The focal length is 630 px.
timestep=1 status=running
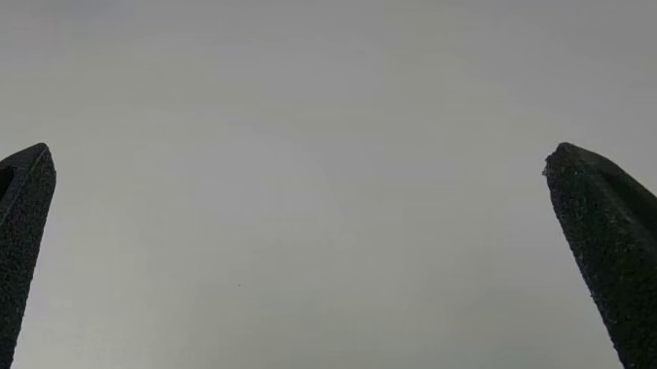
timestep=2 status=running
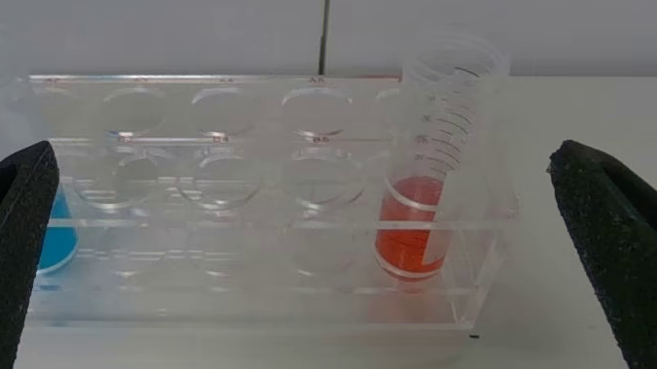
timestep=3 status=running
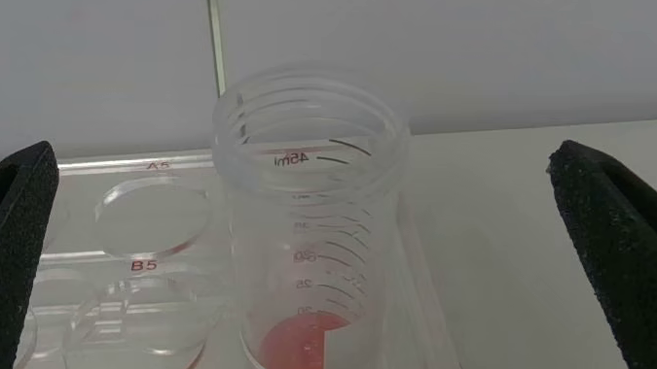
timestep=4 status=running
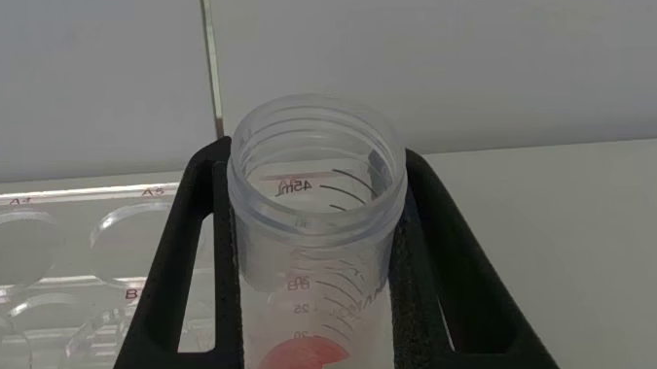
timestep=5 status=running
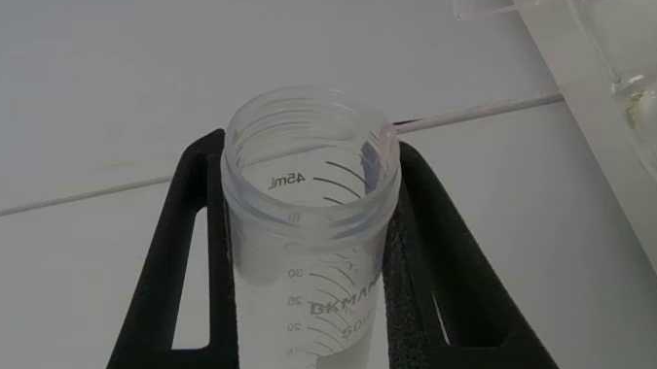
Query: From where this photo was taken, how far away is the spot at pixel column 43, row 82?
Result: 49.5 centimetres
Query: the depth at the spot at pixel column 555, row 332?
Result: 35.0 centimetres
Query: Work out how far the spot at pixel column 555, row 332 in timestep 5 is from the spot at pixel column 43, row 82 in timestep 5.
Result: 41.7 centimetres
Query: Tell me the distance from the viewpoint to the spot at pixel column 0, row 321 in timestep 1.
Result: 8.9 centimetres
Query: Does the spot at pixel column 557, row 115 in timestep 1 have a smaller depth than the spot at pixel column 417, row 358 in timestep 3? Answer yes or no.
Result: no
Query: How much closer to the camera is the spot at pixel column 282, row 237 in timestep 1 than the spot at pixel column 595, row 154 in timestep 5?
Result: 10.4 centimetres
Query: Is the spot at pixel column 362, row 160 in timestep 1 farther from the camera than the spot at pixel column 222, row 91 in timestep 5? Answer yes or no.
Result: no
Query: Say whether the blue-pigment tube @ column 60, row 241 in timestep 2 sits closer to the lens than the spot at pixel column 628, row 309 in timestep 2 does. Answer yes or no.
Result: no
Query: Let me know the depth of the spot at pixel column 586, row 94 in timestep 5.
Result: 37.9 centimetres
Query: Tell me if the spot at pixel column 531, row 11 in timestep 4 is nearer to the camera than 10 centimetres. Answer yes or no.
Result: no
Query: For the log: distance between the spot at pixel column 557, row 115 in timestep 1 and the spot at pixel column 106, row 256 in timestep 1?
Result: 25.2 centimetres
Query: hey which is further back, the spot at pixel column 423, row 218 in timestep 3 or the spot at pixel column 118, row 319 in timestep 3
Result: the spot at pixel column 423, row 218 in timestep 3
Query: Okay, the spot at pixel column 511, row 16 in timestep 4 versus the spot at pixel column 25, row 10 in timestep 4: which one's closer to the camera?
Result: the spot at pixel column 25, row 10 in timestep 4
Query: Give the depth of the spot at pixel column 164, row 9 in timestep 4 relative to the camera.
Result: 25.8 centimetres
